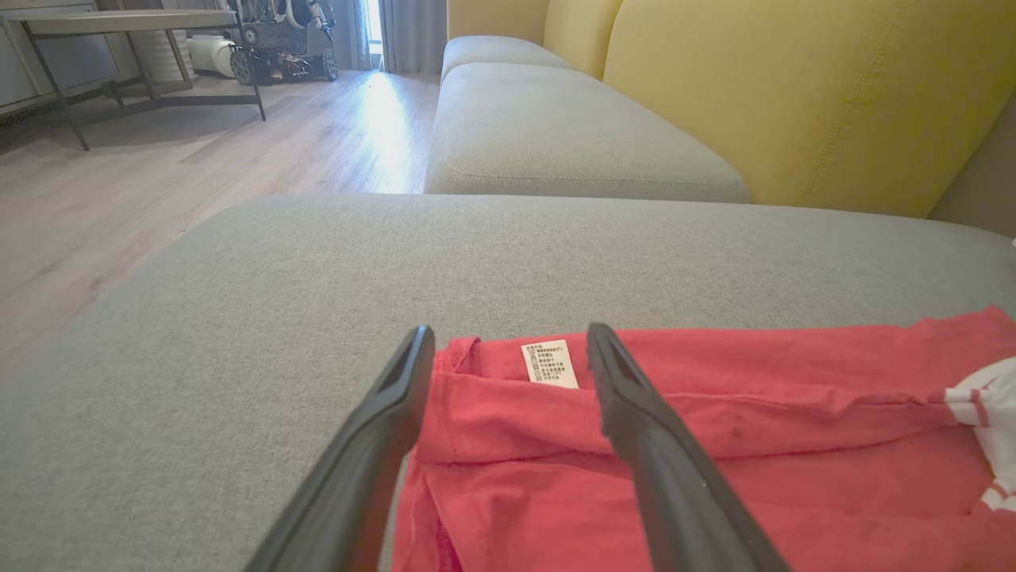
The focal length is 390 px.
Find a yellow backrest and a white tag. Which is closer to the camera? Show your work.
Yellow backrest: pixel (841, 94), depth: about 54.9 cm
White tag: pixel (548, 360), depth: about 20.9 cm
Depths: 20.9 < 54.9
Closer to the camera: white tag
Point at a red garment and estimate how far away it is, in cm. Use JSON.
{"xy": [852, 463], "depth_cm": 18.9}
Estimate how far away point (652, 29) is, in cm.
109.5
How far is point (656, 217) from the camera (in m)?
0.40
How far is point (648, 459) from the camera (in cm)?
7.1
